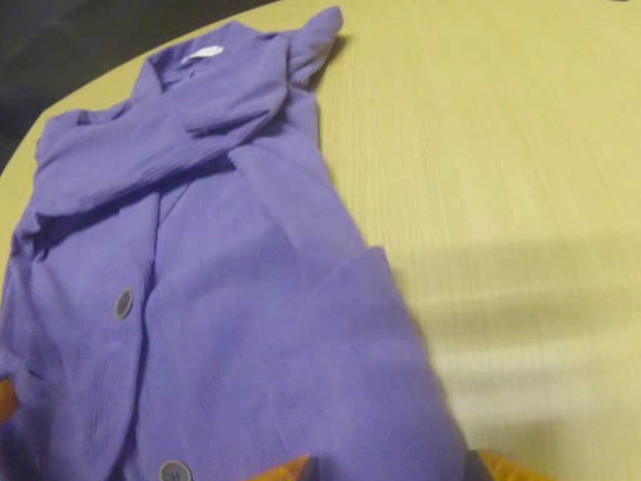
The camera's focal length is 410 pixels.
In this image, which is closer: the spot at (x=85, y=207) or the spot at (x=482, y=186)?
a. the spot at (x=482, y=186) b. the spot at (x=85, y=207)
a
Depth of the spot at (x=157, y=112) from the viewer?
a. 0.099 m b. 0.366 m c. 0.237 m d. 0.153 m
b
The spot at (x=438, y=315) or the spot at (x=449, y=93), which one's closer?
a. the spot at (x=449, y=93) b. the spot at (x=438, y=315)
b
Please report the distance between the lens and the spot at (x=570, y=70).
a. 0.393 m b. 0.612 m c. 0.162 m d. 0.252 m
d
